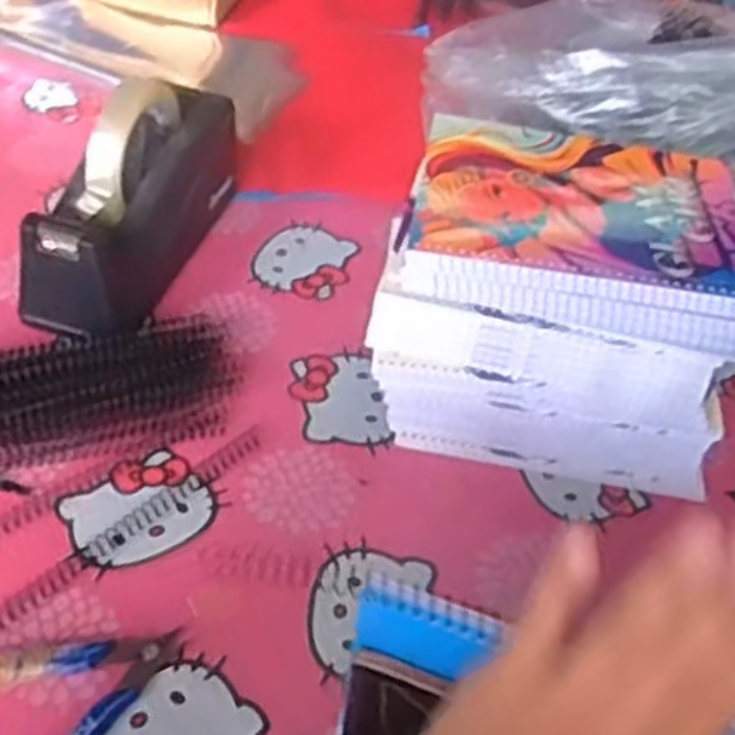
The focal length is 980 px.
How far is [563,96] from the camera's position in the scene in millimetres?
685

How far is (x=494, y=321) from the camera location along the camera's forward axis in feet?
1.86

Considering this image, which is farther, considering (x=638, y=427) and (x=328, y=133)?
(x=328, y=133)

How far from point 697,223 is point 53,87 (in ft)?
1.99

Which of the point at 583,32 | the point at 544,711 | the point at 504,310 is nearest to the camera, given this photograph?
the point at 544,711

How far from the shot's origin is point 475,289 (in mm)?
559

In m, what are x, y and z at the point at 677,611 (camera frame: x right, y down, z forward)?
(0.105, 0.082, 0.338)

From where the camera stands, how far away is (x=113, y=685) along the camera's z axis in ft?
1.69

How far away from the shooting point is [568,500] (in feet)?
2.04

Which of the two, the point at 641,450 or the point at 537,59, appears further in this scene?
the point at 537,59

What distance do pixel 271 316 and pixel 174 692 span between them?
0.936 ft

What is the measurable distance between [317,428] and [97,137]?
248 mm

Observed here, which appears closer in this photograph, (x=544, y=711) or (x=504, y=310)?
(x=544, y=711)

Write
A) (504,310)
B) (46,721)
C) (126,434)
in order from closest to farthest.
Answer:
(46,721)
(504,310)
(126,434)

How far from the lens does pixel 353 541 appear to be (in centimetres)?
58.8

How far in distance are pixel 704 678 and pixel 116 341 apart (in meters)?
0.45

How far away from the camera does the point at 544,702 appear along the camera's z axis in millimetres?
350

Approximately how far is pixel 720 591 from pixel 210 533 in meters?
0.33

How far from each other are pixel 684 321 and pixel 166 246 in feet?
1.19

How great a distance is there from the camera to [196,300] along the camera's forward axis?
71.4cm

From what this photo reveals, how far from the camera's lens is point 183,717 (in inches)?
20.09

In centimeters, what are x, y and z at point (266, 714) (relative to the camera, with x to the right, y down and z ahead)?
(-5.1, 17.6, 51.6)

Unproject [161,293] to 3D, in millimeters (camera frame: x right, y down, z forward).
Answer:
(-147, -53, 703)
